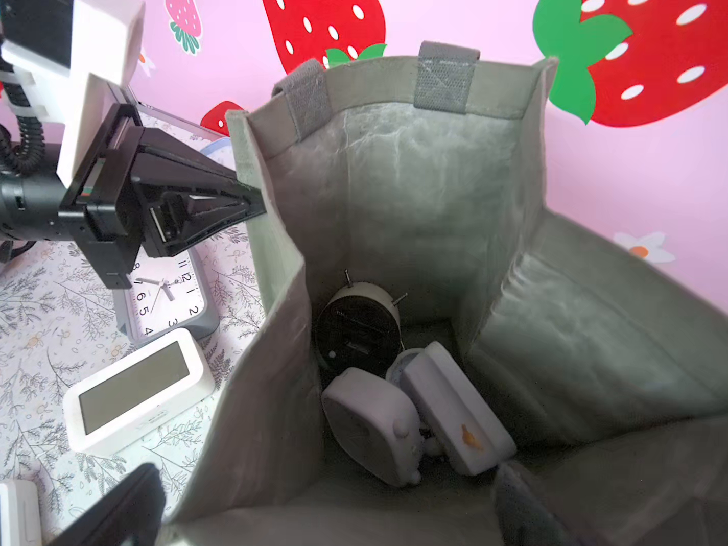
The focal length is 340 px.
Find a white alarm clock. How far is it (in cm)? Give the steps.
Location: (159, 380)
Endpoints: (115, 362), (153, 429)
Size in the image = √((153 - 115)² + (429 - 362)²) = 77 px
Real size ≈ 8.0 cm
Distance = focal length · real size / size in the image = 340 · 8.0 / 77 = 35.3 cm
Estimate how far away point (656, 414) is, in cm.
16.3
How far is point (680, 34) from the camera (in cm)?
27.3
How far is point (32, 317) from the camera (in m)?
0.466
